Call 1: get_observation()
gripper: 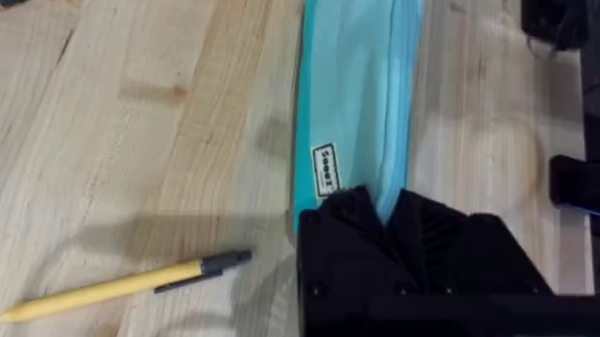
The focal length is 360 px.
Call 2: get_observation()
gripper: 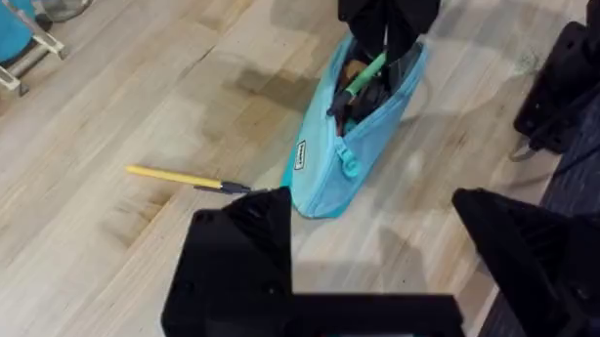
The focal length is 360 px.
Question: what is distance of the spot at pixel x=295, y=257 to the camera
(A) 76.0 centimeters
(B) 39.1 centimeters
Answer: B

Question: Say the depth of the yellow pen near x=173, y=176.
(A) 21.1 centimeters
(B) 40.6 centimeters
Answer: B

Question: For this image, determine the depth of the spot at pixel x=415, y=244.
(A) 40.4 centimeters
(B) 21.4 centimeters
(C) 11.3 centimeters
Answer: A

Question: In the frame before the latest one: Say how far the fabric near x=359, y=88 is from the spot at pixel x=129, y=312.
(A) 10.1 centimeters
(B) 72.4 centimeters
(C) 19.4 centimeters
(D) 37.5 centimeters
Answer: C

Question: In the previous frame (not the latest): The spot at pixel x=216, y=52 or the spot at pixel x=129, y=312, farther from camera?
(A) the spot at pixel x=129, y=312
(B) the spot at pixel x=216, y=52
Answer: B

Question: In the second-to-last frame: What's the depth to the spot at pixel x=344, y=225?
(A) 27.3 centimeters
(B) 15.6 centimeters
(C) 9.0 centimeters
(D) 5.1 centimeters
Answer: B

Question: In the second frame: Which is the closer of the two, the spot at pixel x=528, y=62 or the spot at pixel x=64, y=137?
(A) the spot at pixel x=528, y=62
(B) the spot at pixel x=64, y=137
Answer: B

